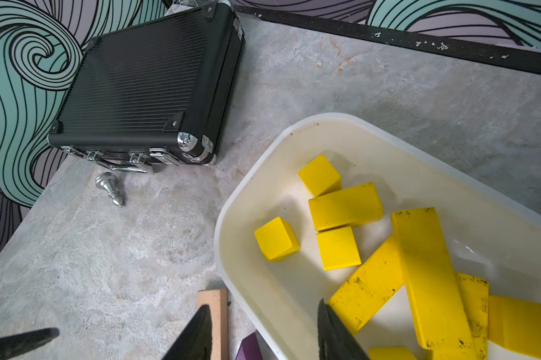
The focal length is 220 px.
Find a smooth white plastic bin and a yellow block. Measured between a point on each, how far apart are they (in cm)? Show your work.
Smooth white plastic bin: pixel (505, 245), depth: about 14.9 cm
Yellow block: pixel (352, 207), depth: about 18.9 cm
Difference across the image: about 9.0 cm
Depth difference = 18.9 - 14.9 = 4.0 cm
Total distance = sqrt(difference across the image^2 + depth difference^2) = sqrt(9.0^2 + 4.0^2) = 9.8 cm
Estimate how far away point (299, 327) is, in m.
0.190
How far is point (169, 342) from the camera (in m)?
0.248
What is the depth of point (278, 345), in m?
0.148
